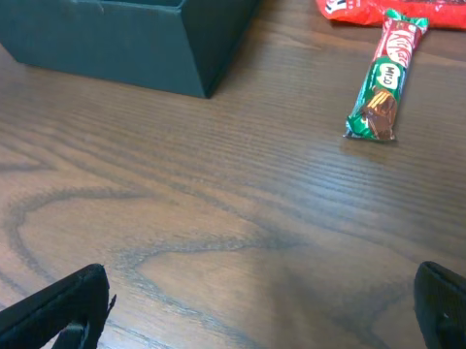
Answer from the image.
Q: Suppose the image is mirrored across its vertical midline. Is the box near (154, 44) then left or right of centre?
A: Right.
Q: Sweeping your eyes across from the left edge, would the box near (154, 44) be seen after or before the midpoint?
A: Before.
